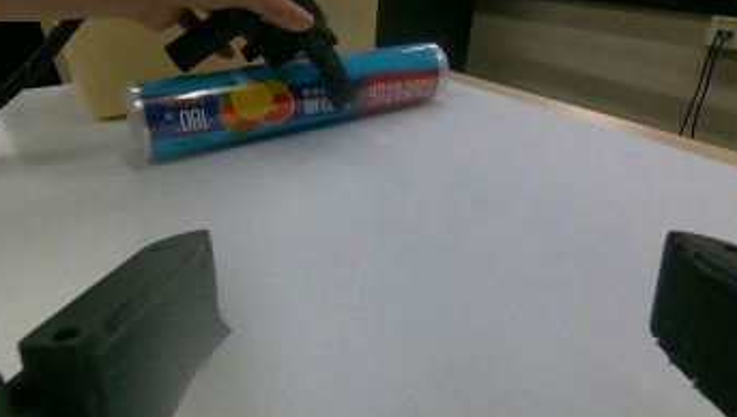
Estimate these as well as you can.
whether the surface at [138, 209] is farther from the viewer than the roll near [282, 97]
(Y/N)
N
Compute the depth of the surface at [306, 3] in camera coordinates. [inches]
The surface at [306, 3] is at a depth of 14.6 in.
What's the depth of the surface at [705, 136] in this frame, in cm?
The surface at [705, 136] lies at roughly 126.1 cm from the camera.
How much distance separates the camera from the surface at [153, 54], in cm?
Relative to the camera, the surface at [153, 54] sits at a depth of 44.1 cm.
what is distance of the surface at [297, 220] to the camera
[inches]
Seen from the camera, the surface at [297, 220] lies at a depth of 11.6 in.
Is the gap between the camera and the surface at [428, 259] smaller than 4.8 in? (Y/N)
N
